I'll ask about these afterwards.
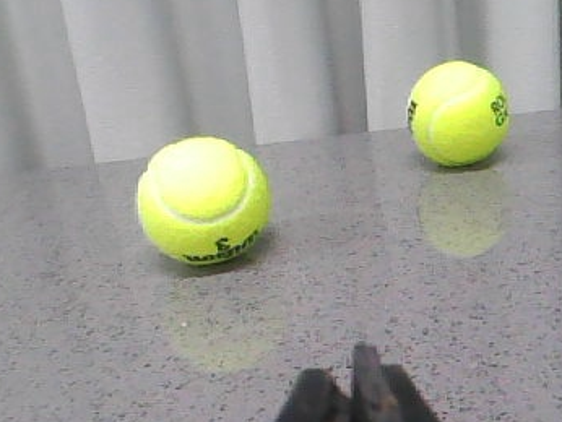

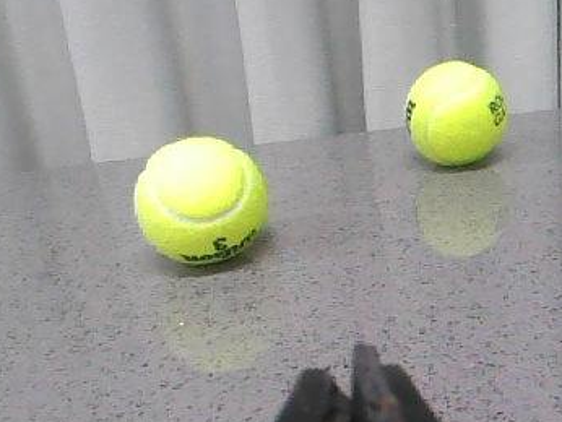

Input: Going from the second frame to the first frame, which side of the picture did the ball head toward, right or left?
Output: right
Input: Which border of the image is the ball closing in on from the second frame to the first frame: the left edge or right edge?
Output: right edge
